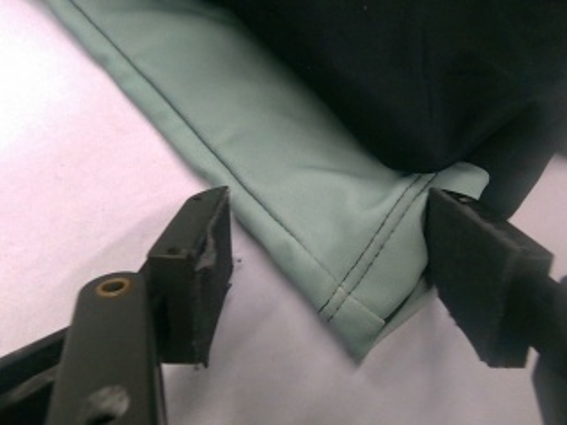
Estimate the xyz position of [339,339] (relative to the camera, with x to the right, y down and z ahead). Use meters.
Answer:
(0.015, 0.034, 0.104)

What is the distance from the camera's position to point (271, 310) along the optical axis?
0.344ft

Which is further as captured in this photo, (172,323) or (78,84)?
(78,84)

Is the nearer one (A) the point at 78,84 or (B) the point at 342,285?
(B) the point at 342,285

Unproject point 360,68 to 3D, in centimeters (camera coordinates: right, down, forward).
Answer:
(1.9, -3.6, 9.5)

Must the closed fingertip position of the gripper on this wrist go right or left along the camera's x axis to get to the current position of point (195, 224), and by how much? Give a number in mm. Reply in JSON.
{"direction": "left", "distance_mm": 29}

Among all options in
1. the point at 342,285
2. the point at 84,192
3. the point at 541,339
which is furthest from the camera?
the point at 84,192

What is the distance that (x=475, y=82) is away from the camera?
0.316ft

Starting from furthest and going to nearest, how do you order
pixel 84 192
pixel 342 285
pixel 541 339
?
pixel 84 192 → pixel 342 285 → pixel 541 339

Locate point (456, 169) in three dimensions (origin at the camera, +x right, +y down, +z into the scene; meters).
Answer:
(0.045, -0.011, 0.099)

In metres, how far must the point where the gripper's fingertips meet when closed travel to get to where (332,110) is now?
0.032

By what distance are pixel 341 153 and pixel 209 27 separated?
0.060 metres

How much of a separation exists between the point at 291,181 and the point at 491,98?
0.055m

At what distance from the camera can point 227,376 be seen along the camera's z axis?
0.324 ft

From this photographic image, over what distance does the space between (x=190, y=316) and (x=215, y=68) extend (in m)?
0.079

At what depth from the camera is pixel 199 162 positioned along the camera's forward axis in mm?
111

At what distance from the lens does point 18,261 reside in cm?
10.5

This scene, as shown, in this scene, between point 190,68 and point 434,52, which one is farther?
point 190,68

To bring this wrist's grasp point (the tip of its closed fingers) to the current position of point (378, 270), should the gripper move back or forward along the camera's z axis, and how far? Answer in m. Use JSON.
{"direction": "back", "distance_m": 0.022}

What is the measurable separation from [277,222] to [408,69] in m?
0.049

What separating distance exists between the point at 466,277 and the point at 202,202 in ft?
0.189

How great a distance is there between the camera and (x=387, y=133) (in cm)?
9.9

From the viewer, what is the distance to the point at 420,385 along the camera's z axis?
10.1cm

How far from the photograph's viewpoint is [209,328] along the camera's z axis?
0.252 feet

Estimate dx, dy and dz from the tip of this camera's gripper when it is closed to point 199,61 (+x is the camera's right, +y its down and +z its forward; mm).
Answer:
(-37, -48, 6)

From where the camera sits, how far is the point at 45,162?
0.378 feet

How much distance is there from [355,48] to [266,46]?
0.124ft
